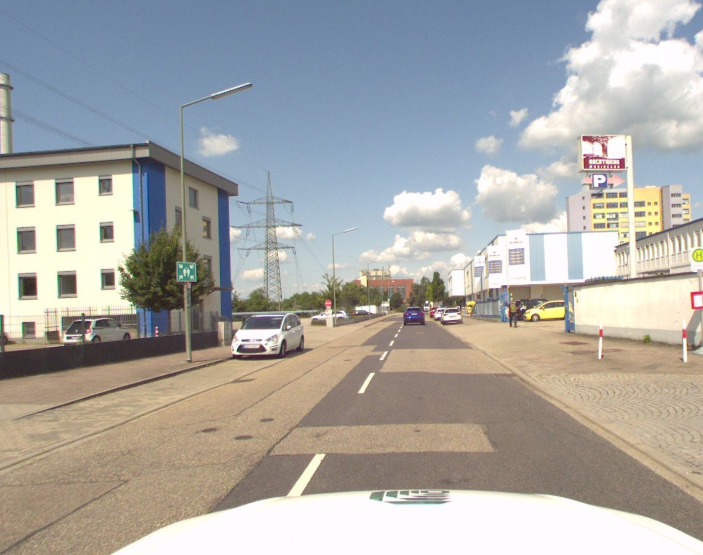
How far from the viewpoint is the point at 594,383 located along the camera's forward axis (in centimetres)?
906

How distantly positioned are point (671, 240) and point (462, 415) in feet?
156

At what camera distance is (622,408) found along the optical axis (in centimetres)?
691

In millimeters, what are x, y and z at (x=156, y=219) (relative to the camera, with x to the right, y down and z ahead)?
(-12511, -3681, 34076)

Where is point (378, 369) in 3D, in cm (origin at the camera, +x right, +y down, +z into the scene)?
(79, 245, 1293)

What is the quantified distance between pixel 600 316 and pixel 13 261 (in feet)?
118

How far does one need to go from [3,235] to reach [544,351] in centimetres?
3560

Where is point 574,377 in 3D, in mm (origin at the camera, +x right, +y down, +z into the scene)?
(4769, 2094, 9812)

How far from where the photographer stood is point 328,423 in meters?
7.10

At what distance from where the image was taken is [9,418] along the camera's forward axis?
8.89 meters

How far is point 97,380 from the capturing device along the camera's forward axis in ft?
42.8

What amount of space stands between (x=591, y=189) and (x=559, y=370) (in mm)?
7964

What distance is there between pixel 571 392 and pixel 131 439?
23.8ft

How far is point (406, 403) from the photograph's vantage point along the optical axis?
800 centimetres

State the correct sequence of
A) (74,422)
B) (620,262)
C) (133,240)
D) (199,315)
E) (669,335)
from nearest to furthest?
(74,422), (669,335), (133,240), (199,315), (620,262)

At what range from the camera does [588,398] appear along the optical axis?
26.0ft

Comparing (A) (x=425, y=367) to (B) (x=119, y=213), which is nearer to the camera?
(A) (x=425, y=367)

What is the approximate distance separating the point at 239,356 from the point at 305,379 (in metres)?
6.10

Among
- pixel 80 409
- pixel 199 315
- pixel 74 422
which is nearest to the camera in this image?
pixel 74 422

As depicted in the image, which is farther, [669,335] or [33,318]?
[33,318]

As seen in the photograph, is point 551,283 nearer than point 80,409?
No

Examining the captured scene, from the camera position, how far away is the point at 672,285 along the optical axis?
13052mm

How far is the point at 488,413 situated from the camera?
7063 mm
